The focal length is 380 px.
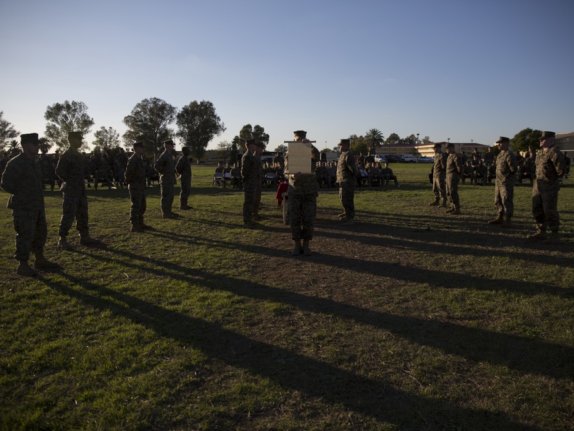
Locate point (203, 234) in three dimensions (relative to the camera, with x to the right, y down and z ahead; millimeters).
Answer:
(-2087, 471, 9678)

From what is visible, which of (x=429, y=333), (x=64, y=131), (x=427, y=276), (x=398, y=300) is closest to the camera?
(x=429, y=333)

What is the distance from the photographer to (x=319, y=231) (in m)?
9.73

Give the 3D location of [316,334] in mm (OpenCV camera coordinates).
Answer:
(324, 1311, 4202)

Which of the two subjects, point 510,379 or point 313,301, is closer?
point 510,379

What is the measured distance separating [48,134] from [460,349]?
69.0 m

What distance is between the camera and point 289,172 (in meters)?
7.13

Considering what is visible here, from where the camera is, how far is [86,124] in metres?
60.9

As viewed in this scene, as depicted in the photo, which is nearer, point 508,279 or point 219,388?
point 219,388

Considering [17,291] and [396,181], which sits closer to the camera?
[17,291]

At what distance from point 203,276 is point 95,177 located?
18312 millimetres

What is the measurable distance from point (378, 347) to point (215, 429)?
181cm

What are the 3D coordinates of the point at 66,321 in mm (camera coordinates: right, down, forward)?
(-2632, 1268, 4662)

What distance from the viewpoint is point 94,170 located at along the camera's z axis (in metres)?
22.2

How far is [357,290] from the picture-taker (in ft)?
18.1

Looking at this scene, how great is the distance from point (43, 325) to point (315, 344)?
3188 millimetres

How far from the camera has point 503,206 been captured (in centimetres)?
949

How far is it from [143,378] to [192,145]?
69503 mm

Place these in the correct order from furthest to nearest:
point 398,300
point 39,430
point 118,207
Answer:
point 118,207 → point 398,300 → point 39,430

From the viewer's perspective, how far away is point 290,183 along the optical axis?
7.62 meters

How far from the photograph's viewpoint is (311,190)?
7.36m

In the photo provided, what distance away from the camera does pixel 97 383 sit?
3.38m

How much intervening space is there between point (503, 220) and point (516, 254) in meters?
3.12
